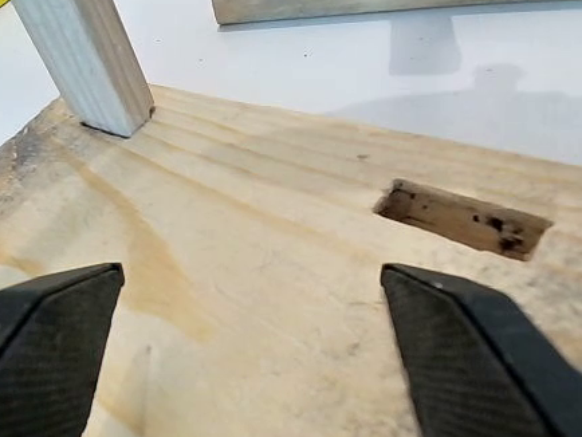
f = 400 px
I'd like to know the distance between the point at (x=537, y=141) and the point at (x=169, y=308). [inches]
5.0 inches

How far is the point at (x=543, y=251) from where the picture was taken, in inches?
4.0 inches

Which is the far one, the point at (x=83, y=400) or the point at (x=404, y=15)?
the point at (x=404, y=15)

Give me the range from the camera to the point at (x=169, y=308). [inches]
4.5 inches

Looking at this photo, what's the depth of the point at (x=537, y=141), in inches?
5.5 inches

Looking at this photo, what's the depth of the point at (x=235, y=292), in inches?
4.5 inches

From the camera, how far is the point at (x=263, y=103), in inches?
7.5 inches

